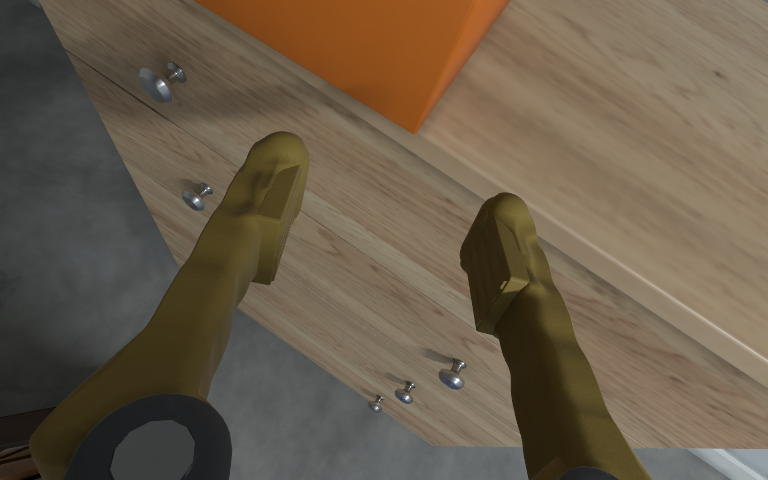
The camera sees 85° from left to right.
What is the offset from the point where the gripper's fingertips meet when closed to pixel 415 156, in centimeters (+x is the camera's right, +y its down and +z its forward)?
(2.0, -4.8, 16.0)

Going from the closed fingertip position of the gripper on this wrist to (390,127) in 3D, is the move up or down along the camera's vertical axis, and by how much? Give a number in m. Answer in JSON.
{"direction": "up", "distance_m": 0.062}

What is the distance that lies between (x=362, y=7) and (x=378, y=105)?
57 mm

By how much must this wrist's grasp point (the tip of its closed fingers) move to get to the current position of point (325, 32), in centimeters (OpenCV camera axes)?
(-3.4, -10.3, 9.5)

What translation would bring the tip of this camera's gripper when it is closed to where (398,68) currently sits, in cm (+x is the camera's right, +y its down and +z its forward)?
(0.6, -8.1, 9.0)

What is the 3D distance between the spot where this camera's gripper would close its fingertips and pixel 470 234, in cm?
2.8

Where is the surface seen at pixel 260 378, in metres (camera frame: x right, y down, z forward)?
(-0.312, 0.350, 1.053)

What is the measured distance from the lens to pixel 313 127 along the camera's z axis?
334mm

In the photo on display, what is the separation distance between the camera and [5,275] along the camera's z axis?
1017mm

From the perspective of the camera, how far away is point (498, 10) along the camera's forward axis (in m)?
0.294

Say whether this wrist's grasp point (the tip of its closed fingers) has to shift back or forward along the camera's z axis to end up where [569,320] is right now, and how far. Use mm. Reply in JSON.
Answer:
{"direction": "back", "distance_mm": 36}

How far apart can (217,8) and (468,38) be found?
155 mm

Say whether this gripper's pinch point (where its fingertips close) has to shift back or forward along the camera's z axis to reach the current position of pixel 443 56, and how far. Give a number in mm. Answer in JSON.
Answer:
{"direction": "forward", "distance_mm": 71}

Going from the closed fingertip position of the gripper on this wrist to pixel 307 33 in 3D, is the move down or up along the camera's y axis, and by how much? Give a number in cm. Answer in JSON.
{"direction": "up", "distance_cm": 10.6}

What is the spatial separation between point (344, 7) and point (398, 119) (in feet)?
0.221

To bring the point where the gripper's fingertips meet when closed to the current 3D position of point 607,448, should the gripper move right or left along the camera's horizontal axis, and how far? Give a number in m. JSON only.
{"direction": "right", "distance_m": 0.037}

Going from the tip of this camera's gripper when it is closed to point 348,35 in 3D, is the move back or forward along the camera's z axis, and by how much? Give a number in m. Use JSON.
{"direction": "forward", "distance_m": 0.089}

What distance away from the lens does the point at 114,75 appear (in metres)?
0.455

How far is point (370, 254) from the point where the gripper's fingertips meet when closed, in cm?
31.0

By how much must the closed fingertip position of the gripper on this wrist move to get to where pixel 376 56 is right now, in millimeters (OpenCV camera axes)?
(-6, -88, 91)
